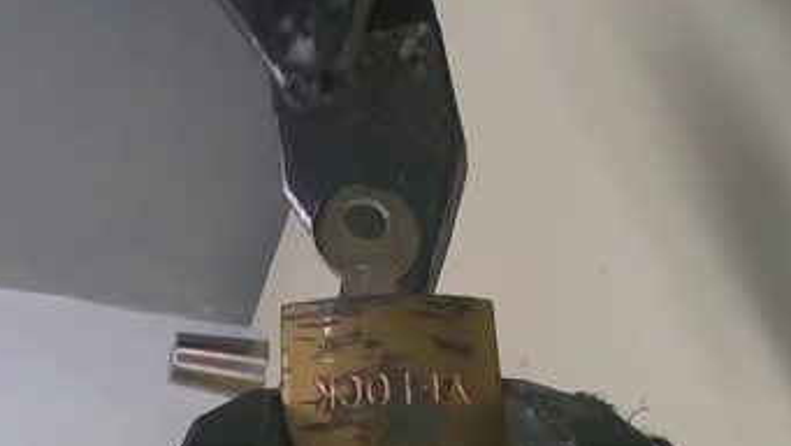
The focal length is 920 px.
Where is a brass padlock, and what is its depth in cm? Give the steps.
Location: (390, 377)
Edges: (284, 402), (502, 399)
Size in pixels = sqrt((502 - 284)^2 + (402 - 399)^2) = 218 px
Physical size: about 2.3 cm
Depth = focal length * physical size / size in pixels = 920 * 2.3 / 218 = 9.7 cm
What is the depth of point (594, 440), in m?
0.077
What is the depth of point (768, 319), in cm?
18.4
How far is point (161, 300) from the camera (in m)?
0.795
